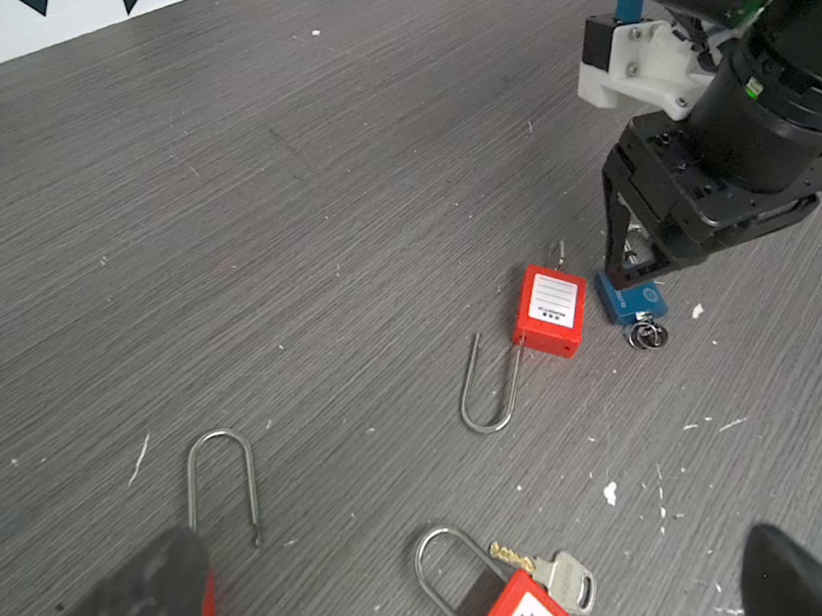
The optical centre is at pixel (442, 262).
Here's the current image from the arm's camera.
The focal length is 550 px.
With x right, y down, z forward as the camera axes, give the position of the loose silver key relative to the gripper's fingertips in inches.
1.9, 3.9, 6.9
